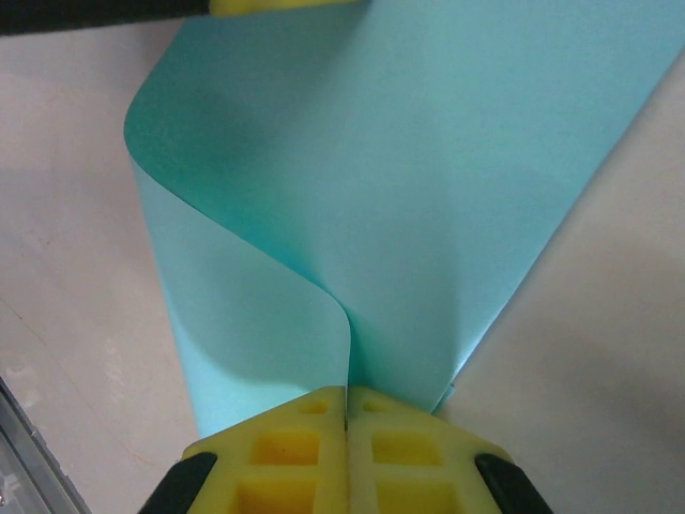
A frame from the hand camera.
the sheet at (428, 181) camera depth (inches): 3.1
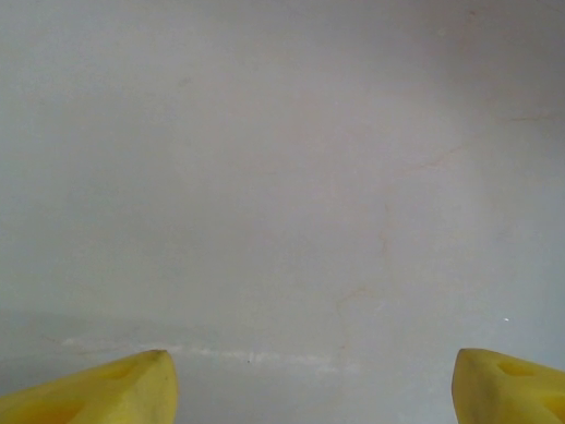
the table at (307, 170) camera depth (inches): 5.6
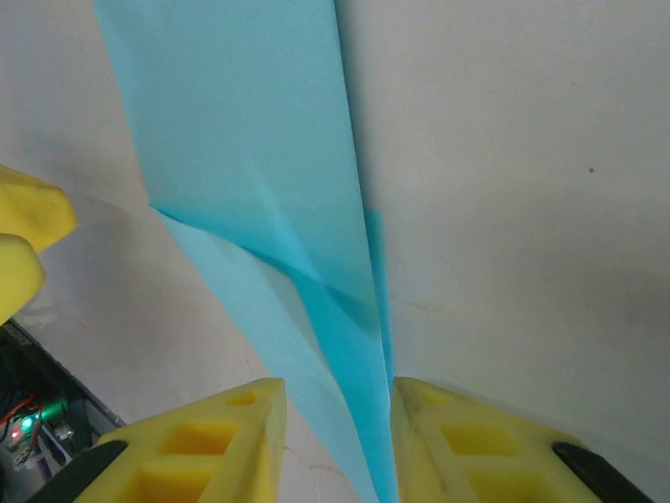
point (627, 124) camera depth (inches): 2.5
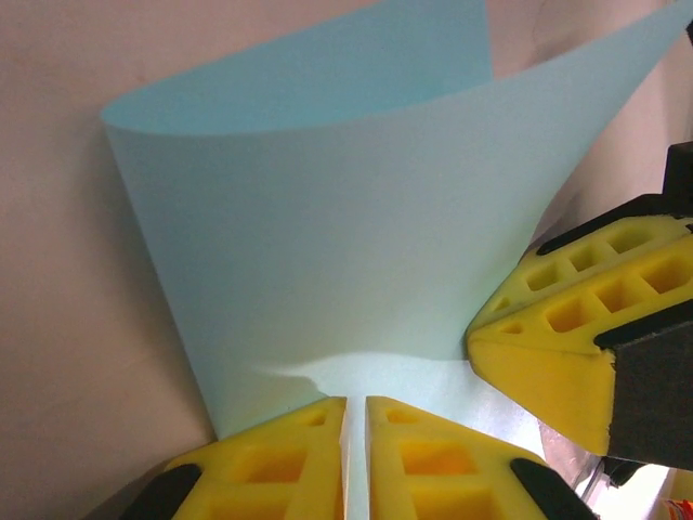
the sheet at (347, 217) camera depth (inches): 3.3
